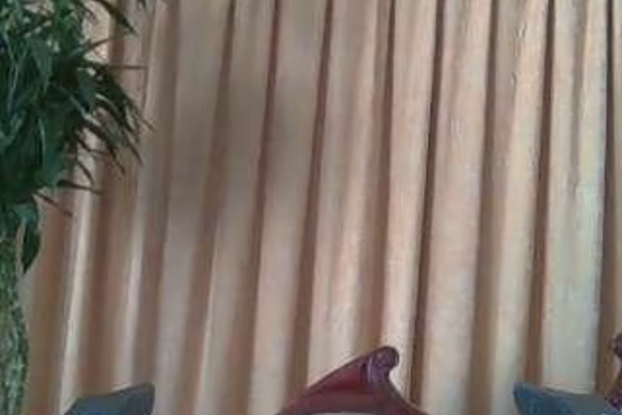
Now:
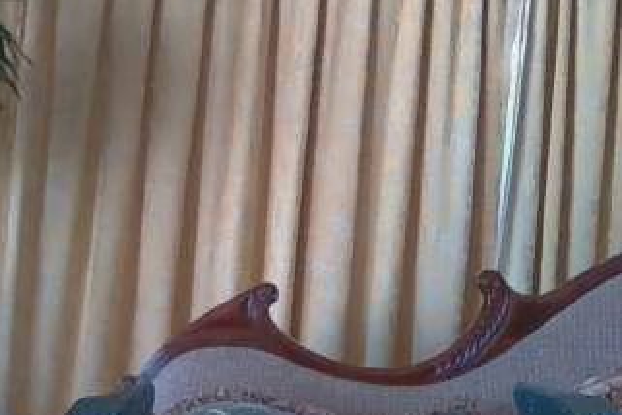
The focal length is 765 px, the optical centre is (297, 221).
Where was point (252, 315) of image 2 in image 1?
[372, 378]
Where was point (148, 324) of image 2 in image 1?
[266, 387]
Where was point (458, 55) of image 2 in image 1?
[582, 105]
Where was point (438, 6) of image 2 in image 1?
[559, 56]
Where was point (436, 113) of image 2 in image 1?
[561, 166]
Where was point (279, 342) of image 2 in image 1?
[400, 407]
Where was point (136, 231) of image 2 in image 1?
[253, 292]
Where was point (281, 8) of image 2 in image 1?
[395, 65]
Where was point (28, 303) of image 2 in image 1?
[148, 363]
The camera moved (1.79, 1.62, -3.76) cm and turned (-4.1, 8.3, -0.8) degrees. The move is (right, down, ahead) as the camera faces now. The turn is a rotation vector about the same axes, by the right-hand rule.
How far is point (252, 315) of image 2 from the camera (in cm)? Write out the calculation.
In image 1: (372, 378)
Lens distortion: small
With the camera's turn undone = (372, 378) rotated by (4.1, -8.3, 0.8) degrees = (259, 321)
Parallax in x = 259 - 252 = 7 px, too small to triangulate
Depth: about 191.8 cm
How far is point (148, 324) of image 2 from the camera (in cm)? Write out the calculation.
In image 1: (266, 387)
Lens distortion: small
With the camera's turn undone = (266, 387) rotated by (4.1, -8.3, 0.8) degrees = (153, 331)
Parallax in y = 331 - 324 = 7 px, too small to triangulate
Depth: about 247.0 cm
